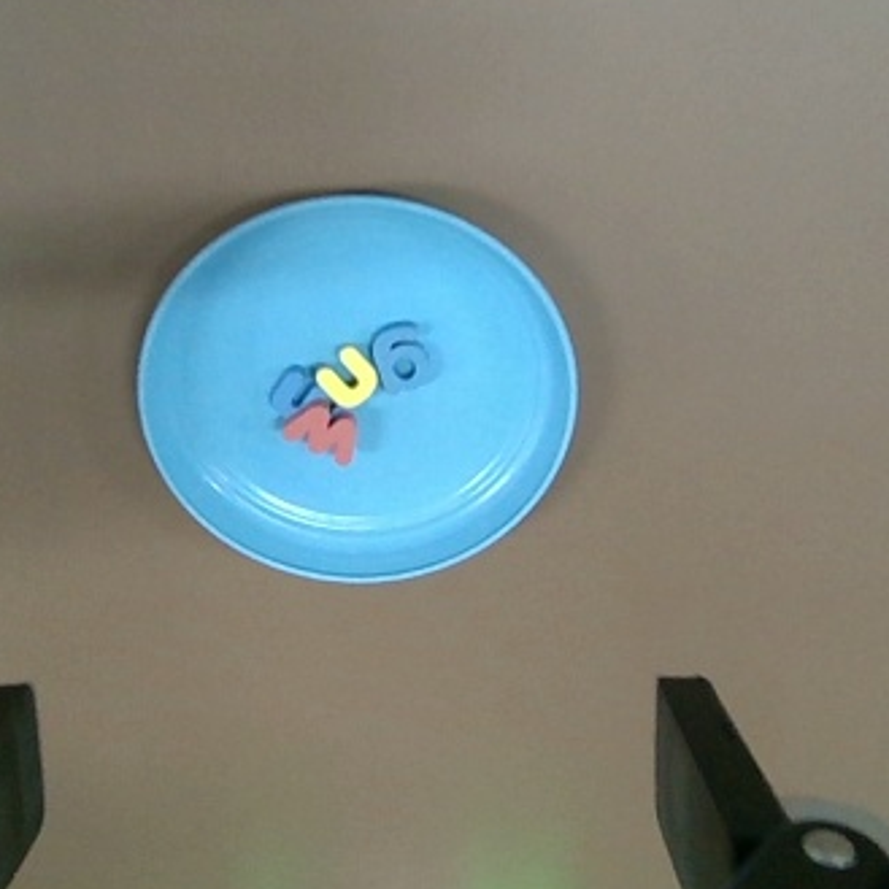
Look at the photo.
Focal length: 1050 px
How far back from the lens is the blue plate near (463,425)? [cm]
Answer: It's roughly 50.6 centimeters from the lens.
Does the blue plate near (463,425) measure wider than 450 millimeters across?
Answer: No.
